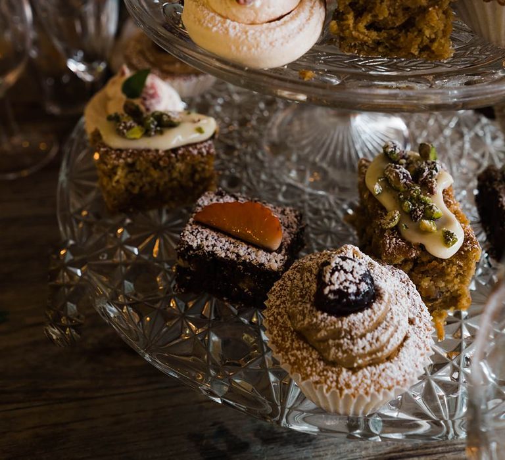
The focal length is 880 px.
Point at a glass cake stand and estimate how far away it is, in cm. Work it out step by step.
Location: (235, 332)
Endpoints: (64, 236), (481, 309)
Size in pixels = √((481 − 64)² + (309 − 236)²) = 423 px
Actual size ≈ 21.0 cm
Depth = focal length × actual size / size in pixels = 880 × 21.0 / 423 = 43.7 cm
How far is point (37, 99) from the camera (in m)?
0.581
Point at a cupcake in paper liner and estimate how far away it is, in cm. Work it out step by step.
Location: (348, 330)
Endpoints: (284, 274), (410, 386)
Size in pixels = √((410 − 284)² + (386 − 274)²) = 169 px
Actual size ≈ 7.1 cm
Depth = focal length × actual size / size in pixels = 880 × 7.1 / 169 = 37.0 cm
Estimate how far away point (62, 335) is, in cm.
42.9
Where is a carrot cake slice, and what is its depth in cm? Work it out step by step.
Location: (417, 225)
Endpoints: (383, 147), (459, 309)
Size in pixels = √((459 − 383)² + (309 − 147)²) = 179 px
Actual size ≈ 8.3 cm
Depth = focal length × actual size / size in pixels = 880 × 8.3 / 179 = 40.8 cm
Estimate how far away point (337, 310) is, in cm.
36.8
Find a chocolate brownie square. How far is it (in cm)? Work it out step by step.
Location: (234, 255)
Endpoints: (177, 266), (304, 244)
Size in pixels = √((304 − 177)² + (266 − 244)²) = 129 px
Actual size ≈ 6.1 cm
Depth = focal length × actual size / size in pixels = 880 × 6.1 / 129 = 41.6 cm
